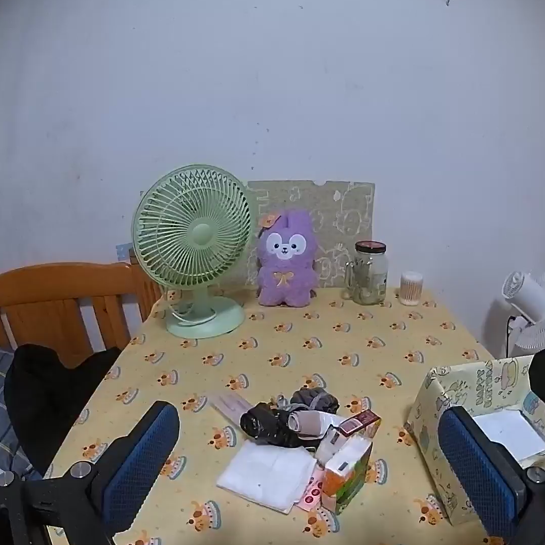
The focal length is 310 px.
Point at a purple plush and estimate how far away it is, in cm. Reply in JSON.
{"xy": [288, 244], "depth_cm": 69.0}
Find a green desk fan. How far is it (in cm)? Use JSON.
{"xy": [192, 224], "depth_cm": 45.6}
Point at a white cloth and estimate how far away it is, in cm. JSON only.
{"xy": [271, 475], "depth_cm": 28.3}
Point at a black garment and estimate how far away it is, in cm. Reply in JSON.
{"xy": [45, 395], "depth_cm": 59.8}
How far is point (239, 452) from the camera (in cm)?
31.7
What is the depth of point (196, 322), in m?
0.598
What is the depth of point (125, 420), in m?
0.370
